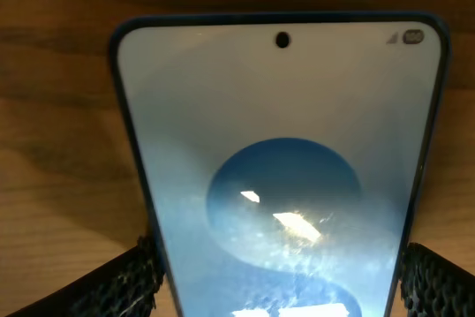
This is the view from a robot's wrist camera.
<question>In your own frame, how far and which ways do you need to move to touch the phone at (x=280, y=102)?</question>
<answer>Right by 0.1 cm; up by 5.5 cm; back by 0.6 cm.</answer>
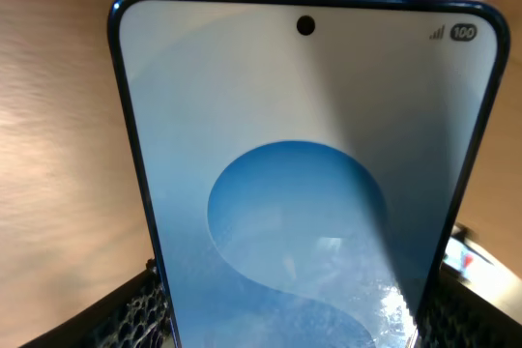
<question>In your own frame, how far and which ways do you need to move to touch the phone at (x=307, y=104)?</question>
<answer>Right by 0.4 cm; up by 5.5 cm; back by 0.2 cm.</answer>
